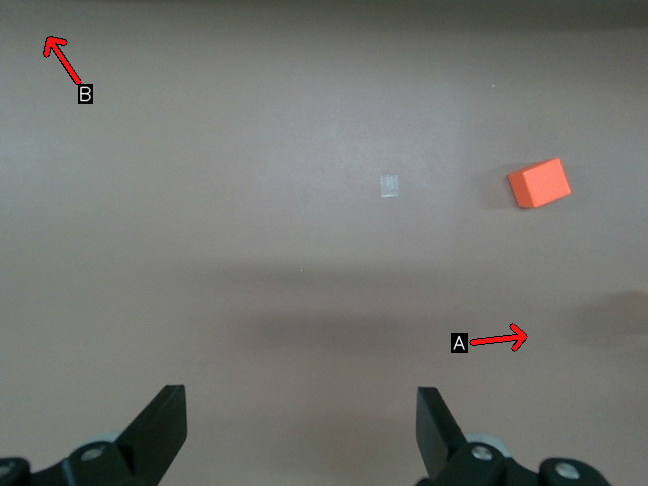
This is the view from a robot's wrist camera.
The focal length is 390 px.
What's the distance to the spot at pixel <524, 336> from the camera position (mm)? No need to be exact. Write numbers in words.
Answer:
five hundred sixty-nine millimetres
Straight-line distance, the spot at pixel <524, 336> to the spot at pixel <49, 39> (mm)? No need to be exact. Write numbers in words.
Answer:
seven hundred ninety-two millimetres
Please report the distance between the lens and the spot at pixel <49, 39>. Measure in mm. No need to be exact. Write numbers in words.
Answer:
five hundred thirty-eight millimetres
